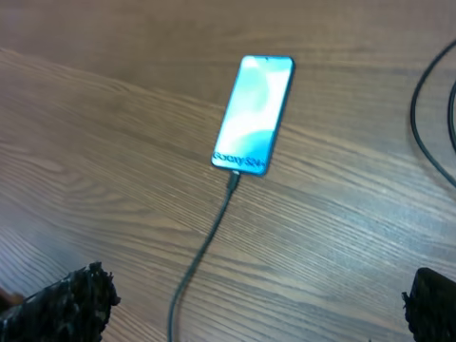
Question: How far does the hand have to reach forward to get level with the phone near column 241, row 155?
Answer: 278 millimeters or so.

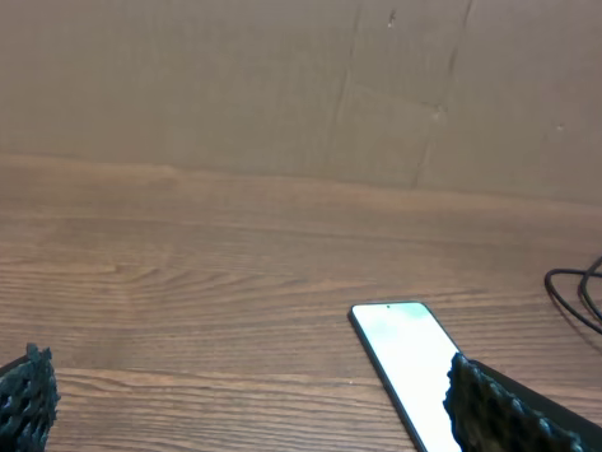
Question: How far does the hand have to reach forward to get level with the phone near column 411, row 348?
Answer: 185 millimeters or so.

